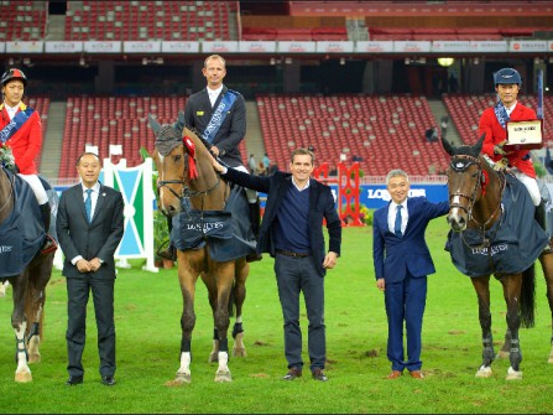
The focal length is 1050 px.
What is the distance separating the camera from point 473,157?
944 centimetres

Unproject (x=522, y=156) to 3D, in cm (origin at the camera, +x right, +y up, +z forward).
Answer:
(248, 51, 1059)

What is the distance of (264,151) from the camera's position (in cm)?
4435

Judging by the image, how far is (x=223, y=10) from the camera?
49.9m

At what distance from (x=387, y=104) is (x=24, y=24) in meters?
17.0

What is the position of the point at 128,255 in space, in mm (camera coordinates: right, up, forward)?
(-2710, -881, 19254)

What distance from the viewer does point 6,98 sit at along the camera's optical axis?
1090cm

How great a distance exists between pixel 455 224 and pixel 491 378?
5.61ft

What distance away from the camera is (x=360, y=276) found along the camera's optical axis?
18639mm

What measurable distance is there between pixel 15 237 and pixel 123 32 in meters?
38.8

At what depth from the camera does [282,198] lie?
32.8ft

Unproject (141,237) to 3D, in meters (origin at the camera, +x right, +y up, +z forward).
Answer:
(-2.49, -0.55, 19.47)

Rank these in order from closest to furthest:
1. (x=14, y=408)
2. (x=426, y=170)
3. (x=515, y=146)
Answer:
(x=14, y=408), (x=515, y=146), (x=426, y=170)

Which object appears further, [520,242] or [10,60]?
[10,60]

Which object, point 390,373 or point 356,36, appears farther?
point 356,36

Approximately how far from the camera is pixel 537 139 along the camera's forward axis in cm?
1019

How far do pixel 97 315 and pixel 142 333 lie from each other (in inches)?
123

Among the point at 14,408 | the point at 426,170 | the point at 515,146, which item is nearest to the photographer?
the point at 14,408

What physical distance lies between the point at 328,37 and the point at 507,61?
8.59 m

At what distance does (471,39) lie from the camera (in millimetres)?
48237

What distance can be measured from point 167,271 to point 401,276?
10.3 m

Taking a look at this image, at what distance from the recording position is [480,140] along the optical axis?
9501 millimetres

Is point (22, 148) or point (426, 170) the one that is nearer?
point (22, 148)
